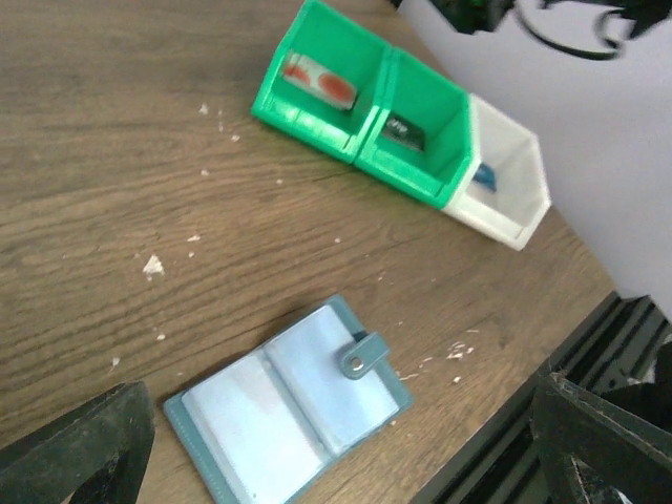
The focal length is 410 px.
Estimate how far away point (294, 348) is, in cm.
31.6
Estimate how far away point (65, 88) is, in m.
0.37
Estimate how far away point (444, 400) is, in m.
0.38
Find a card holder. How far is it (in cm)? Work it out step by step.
Pixel: (267, 424)
Opposite edges: (198, 469), (388, 351)
Size in the image = √((388 - 198)² + (469 - 351)²) = 224 px
Actual size ≈ 15.2 cm
Depth = focal length × actual size / size in the image = 410 × 15.2 / 224 = 27.8 cm
